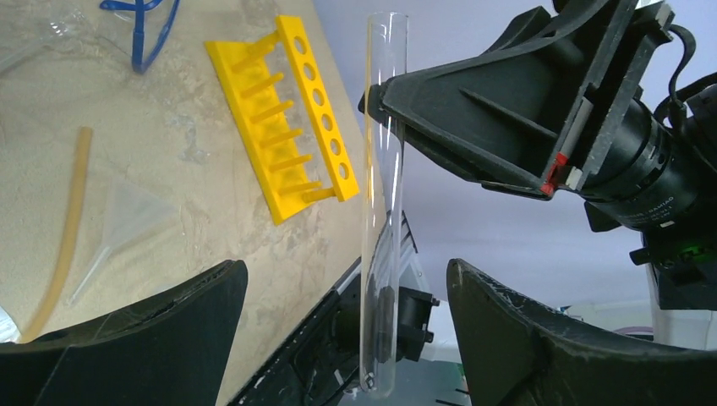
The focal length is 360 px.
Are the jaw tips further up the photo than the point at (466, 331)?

Yes

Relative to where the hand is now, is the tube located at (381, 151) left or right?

Right

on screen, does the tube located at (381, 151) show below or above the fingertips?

Above

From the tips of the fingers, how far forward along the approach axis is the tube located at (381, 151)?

0.039 m

